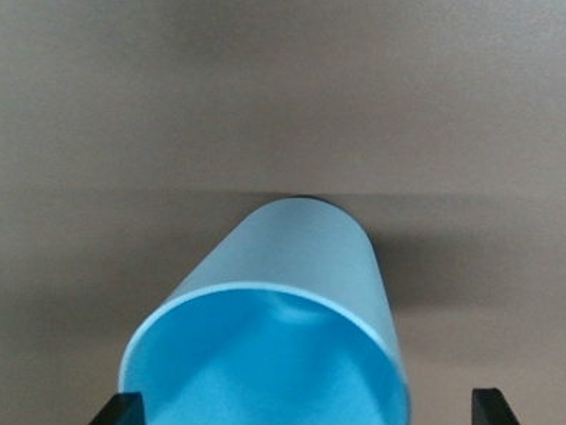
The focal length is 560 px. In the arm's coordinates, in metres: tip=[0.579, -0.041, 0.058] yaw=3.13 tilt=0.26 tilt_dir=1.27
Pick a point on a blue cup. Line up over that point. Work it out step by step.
Blue cup: pixel (265, 368)
Where the gripper would land: (329, 286)
Offset right in the picture: about -0.022 m
Offset up in the picture: about -0.017 m
Picture right, in the arm's axes = (cos(yaw), sin(yaw)) = (cos(3.13), sin(3.13)) = (-1.000, 0.012)
Picture up, in the arm's axes = (-sin(yaw), cos(yaw)) = (-0.012, -1.000)
Move = offset right * picture right + offset up * picture up = -0.022 * (-1.000, 0.012) + (-0.017) * (-0.012, -1.000) = (0.022, 0.017) m
Goal = tip + move = (0.579, -0.041) + (0.022, 0.017) = (0.601, -0.024) m
Length of the move = sqrt(0.022^2 + 0.017^2) = 0.028 m
Lined up before the move (within 0.02 m)? 0.028 >= 0.02, so no
